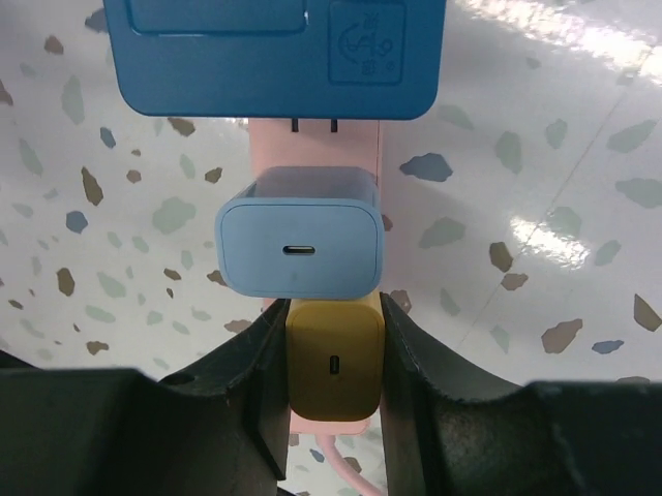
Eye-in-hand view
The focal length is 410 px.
At what distance from the camera does the surface at (x=175, y=157) appear?
0.186 m.

What's the distance from my viewpoint to the surface at (x=542, y=33)?
0.132 m.

How far from the camera would you say the surface at (x=397, y=441) is?
0.094 m.

Could you estimate how far the surface at (x=620, y=299) is from the camera?
0.162 m.

I want to know how far the surface at (x=400, y=97) is from the camera.
0.087 m.

Give me the depth of the surface at (x=344, y=398).
0.120 m.

Distance from the surface at (x=542, y=33) to the surface at (x=175, y=157)?
0.154 m.

Along the viewing direction, how far away is the surface at (x=119, y=249)?
0.218 m.

